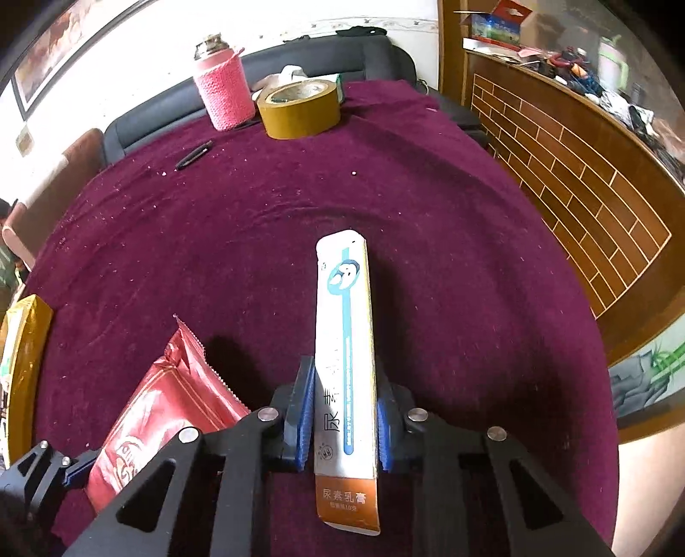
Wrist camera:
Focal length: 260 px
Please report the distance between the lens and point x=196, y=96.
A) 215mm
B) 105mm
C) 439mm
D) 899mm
D
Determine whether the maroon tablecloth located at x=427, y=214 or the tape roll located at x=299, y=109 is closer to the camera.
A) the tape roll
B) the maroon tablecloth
B
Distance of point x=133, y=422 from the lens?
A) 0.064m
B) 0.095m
B
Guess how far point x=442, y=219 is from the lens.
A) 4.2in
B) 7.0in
B
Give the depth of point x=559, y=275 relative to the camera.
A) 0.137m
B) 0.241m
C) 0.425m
A
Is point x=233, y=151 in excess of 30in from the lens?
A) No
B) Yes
A
